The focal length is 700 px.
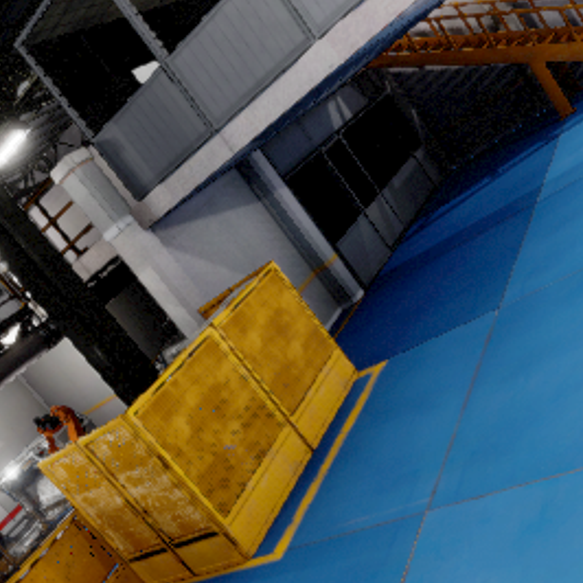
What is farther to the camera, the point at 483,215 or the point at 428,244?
the point at 428,244

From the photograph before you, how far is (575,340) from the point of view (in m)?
7.47

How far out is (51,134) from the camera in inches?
1032

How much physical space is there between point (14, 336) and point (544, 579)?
12.3 m

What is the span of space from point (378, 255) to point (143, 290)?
8216mm

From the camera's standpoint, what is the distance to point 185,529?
8046 millimetres

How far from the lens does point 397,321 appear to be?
12.1 m

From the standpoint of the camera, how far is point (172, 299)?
11.7m

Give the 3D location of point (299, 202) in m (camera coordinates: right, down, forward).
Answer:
(0.13, -1.80, 15.08)

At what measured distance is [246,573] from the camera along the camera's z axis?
761cm

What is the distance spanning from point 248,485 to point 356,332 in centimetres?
538

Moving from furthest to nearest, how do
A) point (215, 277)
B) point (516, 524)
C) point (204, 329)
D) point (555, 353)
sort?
point (215, 277) > point (204, 329) > point (555, 353) > point (516, 524)

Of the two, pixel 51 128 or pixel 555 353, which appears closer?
pixel 555 353

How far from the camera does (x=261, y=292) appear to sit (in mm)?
10200

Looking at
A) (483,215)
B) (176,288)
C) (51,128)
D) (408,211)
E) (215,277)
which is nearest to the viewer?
(176,288)

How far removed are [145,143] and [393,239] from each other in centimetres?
800

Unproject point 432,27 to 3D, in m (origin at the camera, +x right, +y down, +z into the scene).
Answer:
(3.72, -6.92, 19.68)

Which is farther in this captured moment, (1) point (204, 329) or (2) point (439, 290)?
(2) point (439, 290)

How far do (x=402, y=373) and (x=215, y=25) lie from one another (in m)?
5.33

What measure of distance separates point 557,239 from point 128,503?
7050 millimetres

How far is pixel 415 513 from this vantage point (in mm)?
6499

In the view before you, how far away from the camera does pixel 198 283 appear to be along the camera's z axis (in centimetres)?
1232

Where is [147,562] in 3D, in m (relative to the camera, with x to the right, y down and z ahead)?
(-1.86, 3.51, 8.68)
